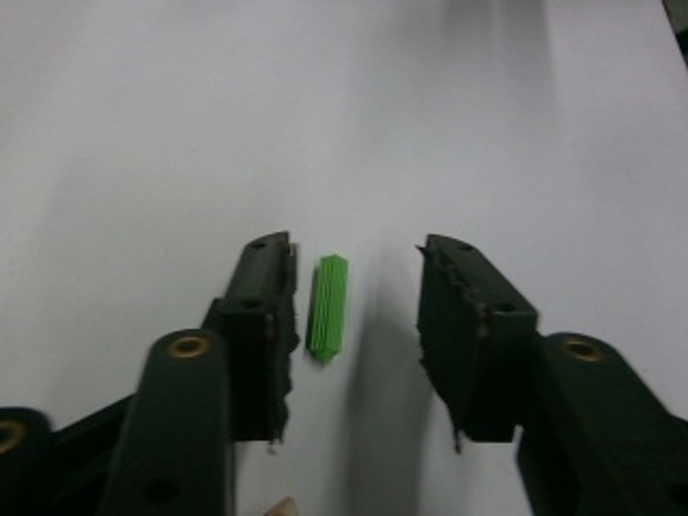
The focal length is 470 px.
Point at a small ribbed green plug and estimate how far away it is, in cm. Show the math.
Position in the image: (327, 308)
Opposite edges: (322, 364), (333, 255)
Size in pixels = √((333 − 322)² + (364 − 255)²) = 110 px
Actual size ≈ 2.7 cm
Distance from the camera = focal length × actual size ÷ size in pixels = 470 × 2.7 ÷ 110 = 11.5 cm
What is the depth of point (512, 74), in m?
0.16
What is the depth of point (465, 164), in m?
0.14
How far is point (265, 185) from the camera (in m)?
0.13
